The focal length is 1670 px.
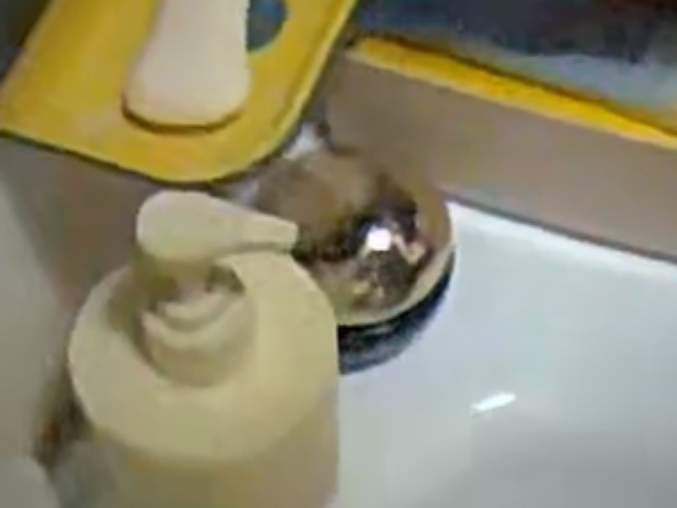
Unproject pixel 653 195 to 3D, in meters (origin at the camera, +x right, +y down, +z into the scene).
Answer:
(0.110, -0.021, 0.589)

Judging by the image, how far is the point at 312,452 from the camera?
0.496 metres

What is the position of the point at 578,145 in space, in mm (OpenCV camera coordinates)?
(84, -38, 583)

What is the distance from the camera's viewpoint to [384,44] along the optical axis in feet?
2.074

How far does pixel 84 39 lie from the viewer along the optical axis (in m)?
0.491

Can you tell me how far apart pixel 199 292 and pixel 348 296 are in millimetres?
112

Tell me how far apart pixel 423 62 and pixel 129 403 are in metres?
0.196

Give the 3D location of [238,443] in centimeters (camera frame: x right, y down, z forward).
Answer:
(-2.9, 5.5, 49.1)

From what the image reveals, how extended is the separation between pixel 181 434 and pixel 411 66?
0.181 metres

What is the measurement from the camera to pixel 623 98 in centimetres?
58.2

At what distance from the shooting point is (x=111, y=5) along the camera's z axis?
1.614ft

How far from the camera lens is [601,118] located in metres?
0.580

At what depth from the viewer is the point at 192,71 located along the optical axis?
484 millimetres

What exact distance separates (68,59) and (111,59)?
0.013m

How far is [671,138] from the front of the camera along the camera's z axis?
0.574 metres

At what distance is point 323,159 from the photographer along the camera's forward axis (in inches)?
23.46
